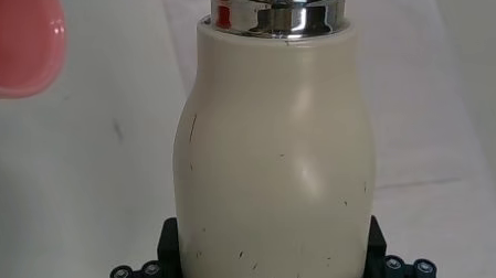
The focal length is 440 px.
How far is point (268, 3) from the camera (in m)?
0.12
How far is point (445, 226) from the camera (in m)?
0.49
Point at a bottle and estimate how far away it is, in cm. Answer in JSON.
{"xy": [275, 153], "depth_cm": 12.3}
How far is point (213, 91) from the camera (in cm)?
12.8
